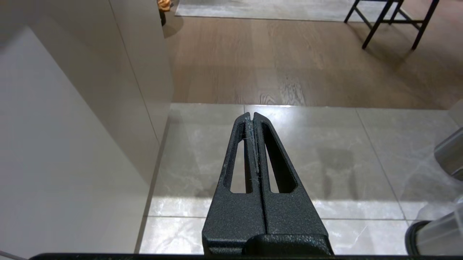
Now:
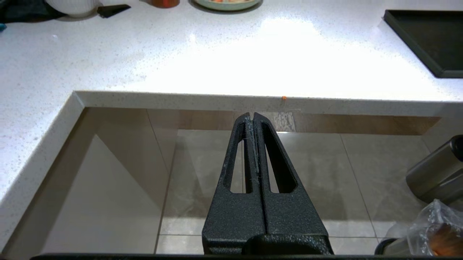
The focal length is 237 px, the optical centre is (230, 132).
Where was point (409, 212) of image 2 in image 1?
[442, 191]
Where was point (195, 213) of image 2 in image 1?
[191, 192]
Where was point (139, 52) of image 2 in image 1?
out of view
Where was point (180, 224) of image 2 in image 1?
[173, 204]
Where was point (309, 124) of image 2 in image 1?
[320, 98]
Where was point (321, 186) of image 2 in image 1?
[337, 163]
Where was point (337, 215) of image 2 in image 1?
[358, 194]
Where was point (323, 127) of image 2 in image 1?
[336, 101]
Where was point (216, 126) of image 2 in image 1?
[215, 100]
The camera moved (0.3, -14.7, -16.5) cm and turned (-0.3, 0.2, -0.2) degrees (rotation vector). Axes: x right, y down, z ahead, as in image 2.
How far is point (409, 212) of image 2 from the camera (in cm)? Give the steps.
In image 1: (442, 191)
Lens distortion: small
With the camera's turn undone = (442, 191) rotated by (0.3, -0.2, 0.2) degrees = (440, 190)
Parallax in x = 440 - 409 = 31 px
Pixels from centre = 440 - 230 = 210 px
Depth = (focal length * move right - pixels from centre * move ahead) / parallax = (237 * 0.3 - 210 * (-16.5)) / 31 = (71.1 - (-3465)) / 31 = 3536.1 / 31 = 114.1 cm
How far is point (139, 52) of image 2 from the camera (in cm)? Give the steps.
In image 1: out of view, so can't triangulate
Depth by eye ≈ 44.6 cm
